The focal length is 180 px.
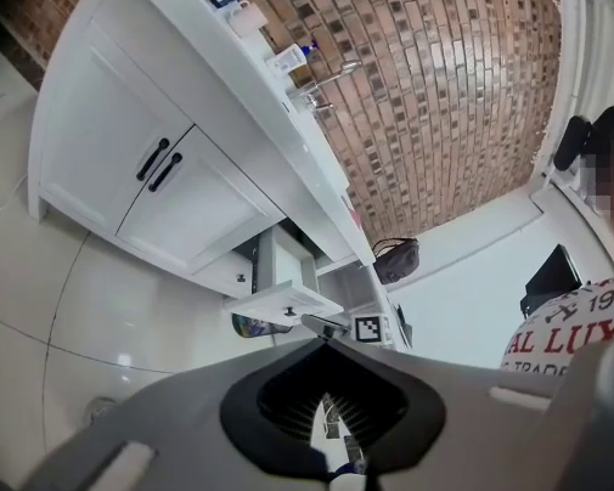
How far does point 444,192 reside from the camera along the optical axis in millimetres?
1263

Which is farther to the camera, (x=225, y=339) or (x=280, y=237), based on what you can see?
(x=225, y=339)

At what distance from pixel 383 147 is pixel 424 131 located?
0.940 feet

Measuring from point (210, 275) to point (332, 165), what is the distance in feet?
2.51

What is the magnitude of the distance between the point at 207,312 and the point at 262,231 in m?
0.56

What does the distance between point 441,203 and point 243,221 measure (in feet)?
5.46

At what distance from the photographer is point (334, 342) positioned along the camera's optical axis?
9.5cm

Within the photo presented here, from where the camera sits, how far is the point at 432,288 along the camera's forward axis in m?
1.50

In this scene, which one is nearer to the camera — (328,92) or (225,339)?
(328,92)

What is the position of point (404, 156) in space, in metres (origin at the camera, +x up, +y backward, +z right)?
(0.555, -0.964, 0.588)

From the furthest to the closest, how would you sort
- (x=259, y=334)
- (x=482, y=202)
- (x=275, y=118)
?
(x=482, y=202), (x=259, y=334), (x=275, y=118)

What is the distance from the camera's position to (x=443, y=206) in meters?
1.40

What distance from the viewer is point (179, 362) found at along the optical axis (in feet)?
1.87

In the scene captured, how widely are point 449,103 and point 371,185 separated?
700 mm

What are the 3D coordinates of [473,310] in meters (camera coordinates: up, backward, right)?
(-0.606, -1.238, 1.519)

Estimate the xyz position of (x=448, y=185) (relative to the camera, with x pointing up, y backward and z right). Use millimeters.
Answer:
(500, -1205, 1142)

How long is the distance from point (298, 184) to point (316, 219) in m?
0.13

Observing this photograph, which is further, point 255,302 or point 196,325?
point 196,325

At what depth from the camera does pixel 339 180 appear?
3.241 feet

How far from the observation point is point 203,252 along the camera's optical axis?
51.9 centimetres

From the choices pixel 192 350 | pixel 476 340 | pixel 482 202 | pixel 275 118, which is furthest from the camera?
pixel 482 202

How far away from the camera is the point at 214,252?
1.740ft

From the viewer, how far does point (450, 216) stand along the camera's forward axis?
1.54 metres
